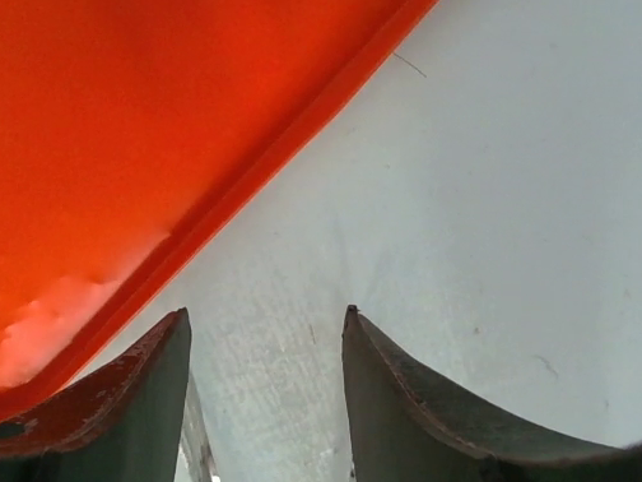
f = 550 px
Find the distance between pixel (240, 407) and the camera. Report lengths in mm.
239 mm
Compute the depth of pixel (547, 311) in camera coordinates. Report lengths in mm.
237 mm
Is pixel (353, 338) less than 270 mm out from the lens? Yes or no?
yes
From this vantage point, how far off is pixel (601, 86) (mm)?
200 mm
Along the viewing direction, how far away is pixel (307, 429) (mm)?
249 mm
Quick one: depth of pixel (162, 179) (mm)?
193 mm
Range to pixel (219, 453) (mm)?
249 mm
